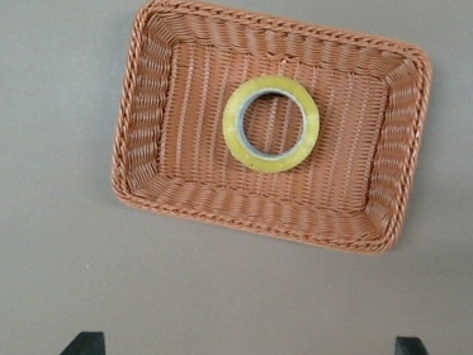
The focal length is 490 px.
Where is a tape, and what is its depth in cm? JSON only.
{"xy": [254, 159], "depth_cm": 58.6}
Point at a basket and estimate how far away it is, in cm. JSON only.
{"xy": [194, 51], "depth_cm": 61.6}
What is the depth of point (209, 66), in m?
0.618
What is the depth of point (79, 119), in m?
0.632
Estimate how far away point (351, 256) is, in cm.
63.8
